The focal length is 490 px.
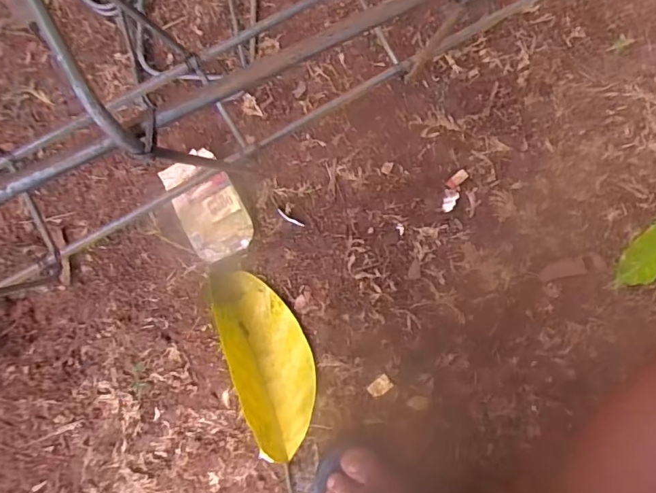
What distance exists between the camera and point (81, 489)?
52.9 cm

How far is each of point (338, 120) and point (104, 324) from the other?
1.043ft

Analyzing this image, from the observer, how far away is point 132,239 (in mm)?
514

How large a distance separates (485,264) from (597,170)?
0.480ft

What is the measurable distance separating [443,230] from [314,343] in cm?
17.3

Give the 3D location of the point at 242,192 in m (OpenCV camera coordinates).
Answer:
(-0.084, -0.055, 0.486)

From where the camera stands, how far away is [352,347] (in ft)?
1.634

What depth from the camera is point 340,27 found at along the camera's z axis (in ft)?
0.616

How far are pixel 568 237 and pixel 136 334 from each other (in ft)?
1.473

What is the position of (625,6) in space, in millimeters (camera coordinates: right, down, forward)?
(302, -243, 474)

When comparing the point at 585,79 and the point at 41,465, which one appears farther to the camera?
the point at 41,465

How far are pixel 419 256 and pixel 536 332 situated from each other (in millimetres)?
140

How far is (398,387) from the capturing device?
0.501 metres

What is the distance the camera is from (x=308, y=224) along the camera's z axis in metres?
0.498

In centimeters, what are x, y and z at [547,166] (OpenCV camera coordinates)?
(22.0, -8.1, 48.1)

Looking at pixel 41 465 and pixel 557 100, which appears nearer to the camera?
pixel 557 100

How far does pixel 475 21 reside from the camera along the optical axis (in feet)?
1.576

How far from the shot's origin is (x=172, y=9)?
1.640ft

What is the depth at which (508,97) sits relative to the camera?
48.3cm

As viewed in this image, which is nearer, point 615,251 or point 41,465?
point 615,251

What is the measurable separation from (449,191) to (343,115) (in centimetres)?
13.3
